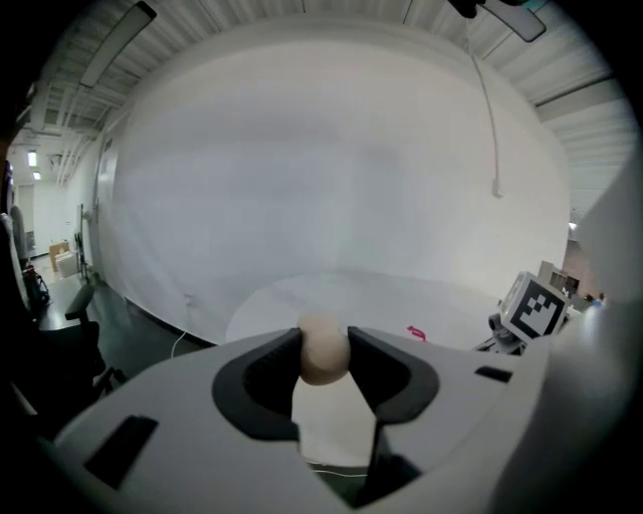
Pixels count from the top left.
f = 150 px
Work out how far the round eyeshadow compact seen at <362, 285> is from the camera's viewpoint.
This image doesn't seem to have a round eyeshadow compact in it.
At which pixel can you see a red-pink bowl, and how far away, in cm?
This image doesn't seem to have a red-pink bowl in it.
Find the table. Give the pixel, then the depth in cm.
<373, 299>, 42.5 centimeters
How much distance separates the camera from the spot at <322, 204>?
60.0 centimeters
